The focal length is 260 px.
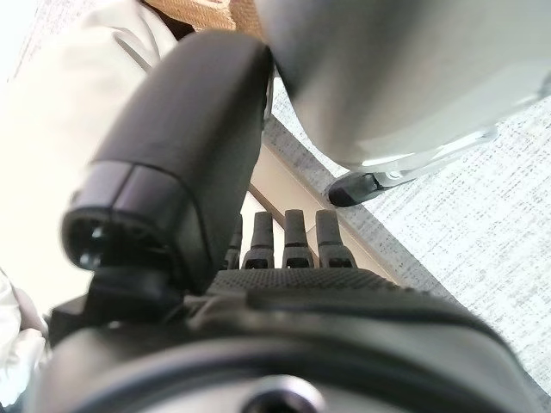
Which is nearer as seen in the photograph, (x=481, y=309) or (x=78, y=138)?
(x=78, y=138)

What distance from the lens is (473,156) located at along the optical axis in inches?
21.81

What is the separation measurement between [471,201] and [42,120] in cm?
81.7

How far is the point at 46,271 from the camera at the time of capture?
0.369 metres

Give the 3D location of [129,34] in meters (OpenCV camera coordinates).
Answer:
(-0.245, -0.334, 0.512)

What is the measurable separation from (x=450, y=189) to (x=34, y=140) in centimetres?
78.5

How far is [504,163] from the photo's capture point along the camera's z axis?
1.762ft

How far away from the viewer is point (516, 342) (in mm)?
571

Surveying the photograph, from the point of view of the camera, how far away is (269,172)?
49.6 cm

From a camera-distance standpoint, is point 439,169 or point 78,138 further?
point 439,169

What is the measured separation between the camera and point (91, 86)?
0.425 metres

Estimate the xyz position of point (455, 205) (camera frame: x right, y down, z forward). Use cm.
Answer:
(44.1, 0.1, 57.2)

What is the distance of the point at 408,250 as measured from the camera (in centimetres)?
61.5

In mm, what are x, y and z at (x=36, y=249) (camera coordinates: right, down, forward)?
(-315, 64, 375)

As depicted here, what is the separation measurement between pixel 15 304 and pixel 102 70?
39.5 cm

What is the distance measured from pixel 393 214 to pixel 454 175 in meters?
0.146

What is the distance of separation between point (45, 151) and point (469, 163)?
789 millimetres

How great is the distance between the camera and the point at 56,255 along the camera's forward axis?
36.3 centimetres

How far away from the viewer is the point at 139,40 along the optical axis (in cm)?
52.1

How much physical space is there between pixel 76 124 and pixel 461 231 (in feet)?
2.524
